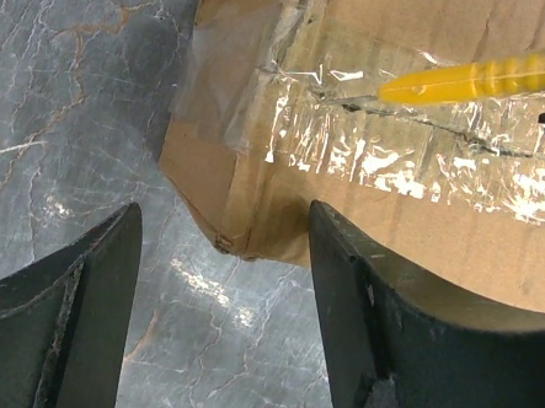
**Question:** Is the box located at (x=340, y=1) less than 3 centimeters away from the gripper tips or not? (Y/N)
**Answer:** N

